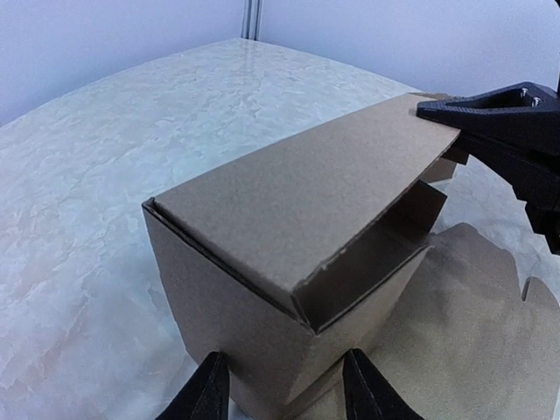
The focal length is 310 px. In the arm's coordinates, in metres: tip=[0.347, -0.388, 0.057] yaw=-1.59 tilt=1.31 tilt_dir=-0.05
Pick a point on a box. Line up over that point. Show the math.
Box: at (227, 298)
Spot straight below the gripper: (284, 363)
Gap right in the image ≈ -0.017 m
Gap up in the image ≈ 0.002 m
Image right, in the arm's axes = (cos(yaw), sin(yaw)) = (cos(-1.59), sin(-1.59)) = (-0.019, -1.000)
Image up, in the arm's axes = (-sin(yaw), cos(yaw)) = (1.000, -0.019)
Move = gap right × image right + gap up × image up = -0.017 × (-0.019, -1.000) + 0.002 × (1.000, -0.019) = (0.002, 0.017) m
New position = tip + move = (0.347, -0.388) + (0.002, 0.017) = (0.349, -0.371) m
Distance to move = √(0.002² + 0.017²) = 0.017 m
Lined up already (within 0.02 m)? 0.017 < 0.02, so yes
